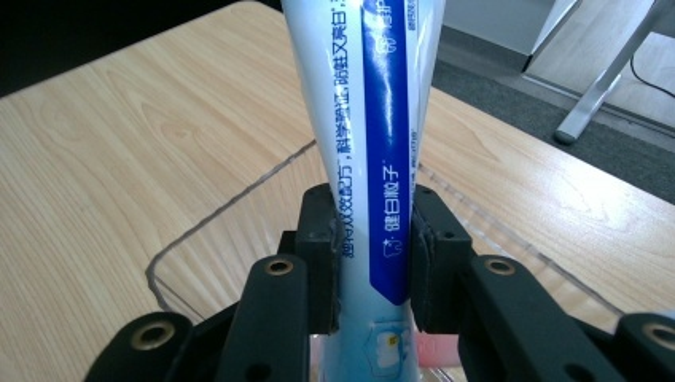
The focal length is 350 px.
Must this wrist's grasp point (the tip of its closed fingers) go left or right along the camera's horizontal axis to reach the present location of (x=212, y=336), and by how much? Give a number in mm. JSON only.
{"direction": "left", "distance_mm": 32}

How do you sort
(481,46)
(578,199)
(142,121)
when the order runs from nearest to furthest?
1. (578,199)
2. (142,121)
3. (481,46)

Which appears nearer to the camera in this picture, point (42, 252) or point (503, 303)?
point (503, 303)

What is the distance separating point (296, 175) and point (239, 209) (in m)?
0.05

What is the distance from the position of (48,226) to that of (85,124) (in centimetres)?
10.7

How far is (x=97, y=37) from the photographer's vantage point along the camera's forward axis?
0.51 metres

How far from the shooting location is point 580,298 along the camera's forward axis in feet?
0.68

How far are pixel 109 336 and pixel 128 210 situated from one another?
88 millimetres

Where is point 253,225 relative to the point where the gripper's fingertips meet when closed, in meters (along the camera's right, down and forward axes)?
(-0.066, 0.015, 0.126)

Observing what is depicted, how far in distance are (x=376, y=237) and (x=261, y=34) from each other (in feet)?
1.23

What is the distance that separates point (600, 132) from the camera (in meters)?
1.16

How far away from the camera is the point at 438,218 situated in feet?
0.28

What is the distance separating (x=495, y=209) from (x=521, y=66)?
1347mm

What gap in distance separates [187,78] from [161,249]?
19.2cm

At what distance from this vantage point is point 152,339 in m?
0.06

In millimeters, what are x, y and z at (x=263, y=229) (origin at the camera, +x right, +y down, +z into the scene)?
(-49, 26, 236)

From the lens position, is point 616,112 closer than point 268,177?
No

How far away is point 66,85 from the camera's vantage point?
0.34 metres

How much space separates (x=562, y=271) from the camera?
0.21 metres

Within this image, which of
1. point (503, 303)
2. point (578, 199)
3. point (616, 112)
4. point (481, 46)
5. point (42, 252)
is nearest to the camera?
point (503, 303)

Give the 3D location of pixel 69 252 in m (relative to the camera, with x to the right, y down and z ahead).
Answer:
(-0.175, 0.040, 0.225)

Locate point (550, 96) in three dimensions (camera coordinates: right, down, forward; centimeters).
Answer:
(79.3, -35.4, 127.1)

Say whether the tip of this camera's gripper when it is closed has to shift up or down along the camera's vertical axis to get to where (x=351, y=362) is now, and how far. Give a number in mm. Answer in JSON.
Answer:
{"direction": "down", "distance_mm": 37}

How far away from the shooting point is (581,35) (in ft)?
4.95

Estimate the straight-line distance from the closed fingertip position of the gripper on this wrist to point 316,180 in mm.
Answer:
153

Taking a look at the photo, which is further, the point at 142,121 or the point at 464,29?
the point at 464,29

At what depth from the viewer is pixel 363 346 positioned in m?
0.09
